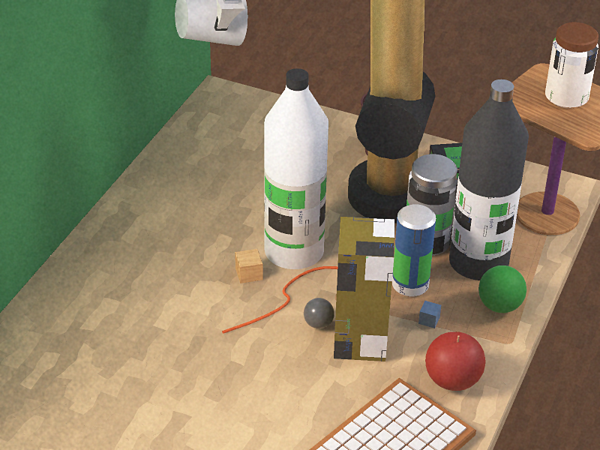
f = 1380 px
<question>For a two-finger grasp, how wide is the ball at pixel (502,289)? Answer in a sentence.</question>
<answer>My estimate is 0.06 m.</answer>
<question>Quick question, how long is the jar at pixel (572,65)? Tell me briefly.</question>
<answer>Roughly 0.12 m at its longest.</answer>
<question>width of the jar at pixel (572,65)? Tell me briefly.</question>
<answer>Best guess: 0.06 m.</answer>
